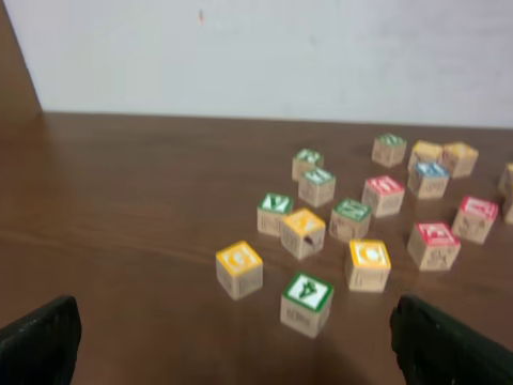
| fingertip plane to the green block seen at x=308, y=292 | 5 in |
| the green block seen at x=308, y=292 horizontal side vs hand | Right |
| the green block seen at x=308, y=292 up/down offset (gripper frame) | 4 in down |
